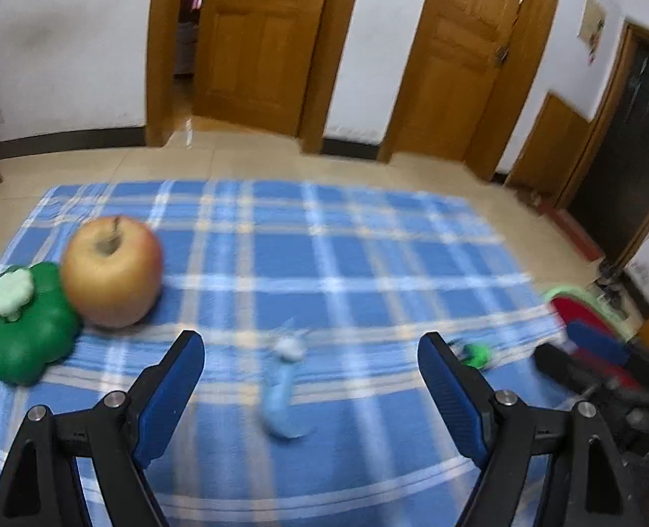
how far away is the spot at <430, 398> from the camera in this shot
Don't use digits.
Answer:
Eighteen centimetres.
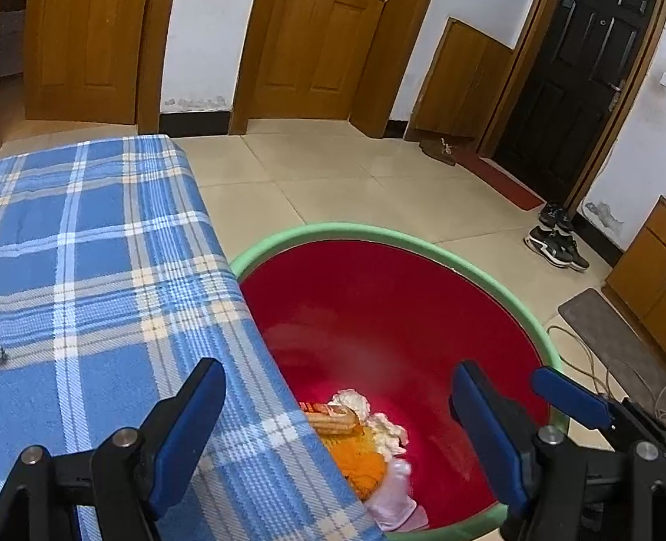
how far away is the spot at <297, 185> from the camera in this shot
Don't use digits.
Answer:
One hundred forty-three centimetres.
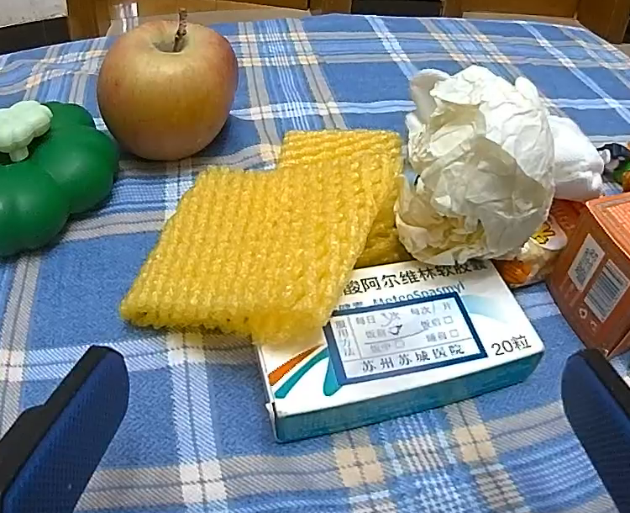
how far away is the spot at <26, 254> from the camera in this shot
Don't use digits.
Answer:
Nineteen centimetres.
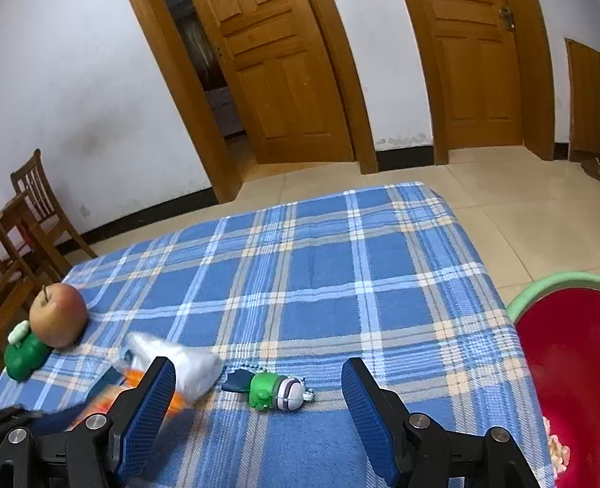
how far away is the spot at <184, 363> from the camera in this shot
Don't use digits.
Answer:
Fifteen centimetres.
